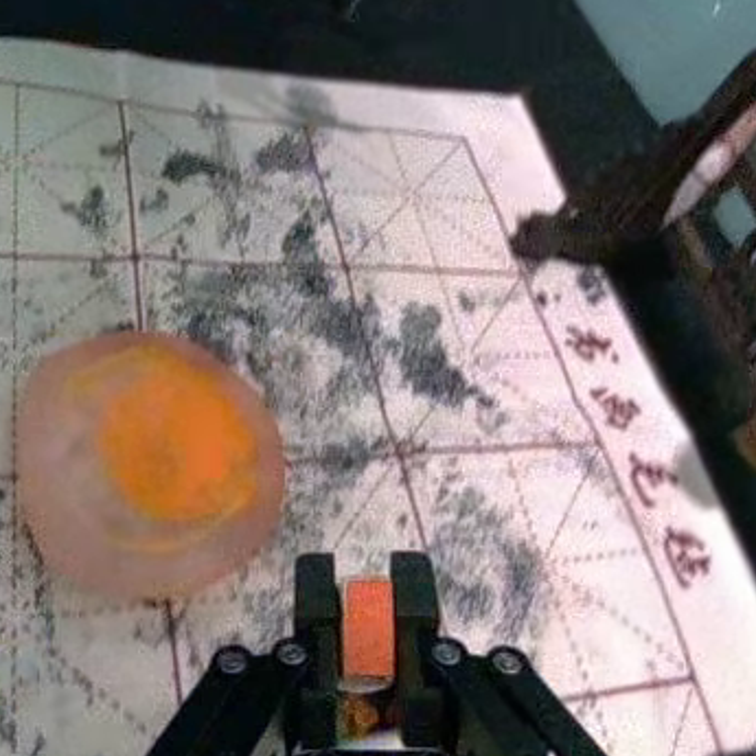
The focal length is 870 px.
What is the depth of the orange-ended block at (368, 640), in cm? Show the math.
True span: about 1.7 cm
Opposite edges: (368, 579), (368, 678)
Span in the image = 678 - 579 = 99 px
Depth = focal length * true span / span in the image = 870 * 1.7 / 99 = 14.9 cm
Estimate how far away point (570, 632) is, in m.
0.326
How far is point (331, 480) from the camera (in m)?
0.339
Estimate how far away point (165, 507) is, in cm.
29.7
